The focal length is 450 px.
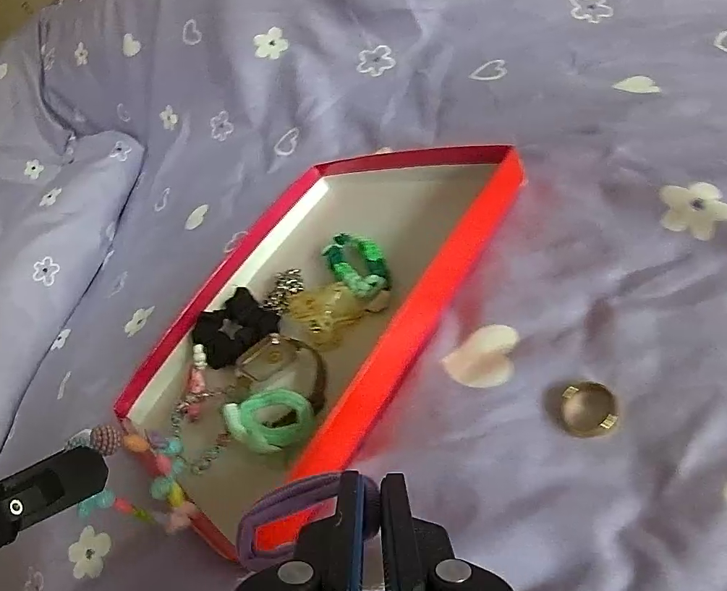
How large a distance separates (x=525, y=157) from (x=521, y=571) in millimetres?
263

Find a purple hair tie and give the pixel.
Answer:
[278, 511]

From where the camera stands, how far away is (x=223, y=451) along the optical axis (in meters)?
0.24

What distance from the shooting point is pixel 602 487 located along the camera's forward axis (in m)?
0.13

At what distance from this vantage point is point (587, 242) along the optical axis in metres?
0.21

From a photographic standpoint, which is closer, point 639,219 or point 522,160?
point 639,219

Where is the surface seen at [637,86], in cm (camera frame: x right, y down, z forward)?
(20.6, -17.1, 26.9)

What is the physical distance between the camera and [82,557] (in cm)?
22.5

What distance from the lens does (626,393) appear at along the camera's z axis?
5.91 inches

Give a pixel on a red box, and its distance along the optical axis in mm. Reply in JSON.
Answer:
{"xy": [415, 315], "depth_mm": 217}

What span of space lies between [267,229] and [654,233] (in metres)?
0.31

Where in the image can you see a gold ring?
(589, 409)

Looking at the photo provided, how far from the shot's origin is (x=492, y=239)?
0.25 meters

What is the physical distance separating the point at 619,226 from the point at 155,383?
1.121 ft

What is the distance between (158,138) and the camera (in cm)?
65.5

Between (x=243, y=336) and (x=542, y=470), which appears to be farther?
(x=243, y=336)

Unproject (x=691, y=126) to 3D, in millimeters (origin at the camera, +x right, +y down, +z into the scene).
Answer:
(211, -121, 219)

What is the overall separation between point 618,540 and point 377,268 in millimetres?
205

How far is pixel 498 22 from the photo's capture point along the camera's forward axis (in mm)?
391

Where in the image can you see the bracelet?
(155, 474)

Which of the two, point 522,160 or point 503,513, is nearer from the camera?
point 503,513
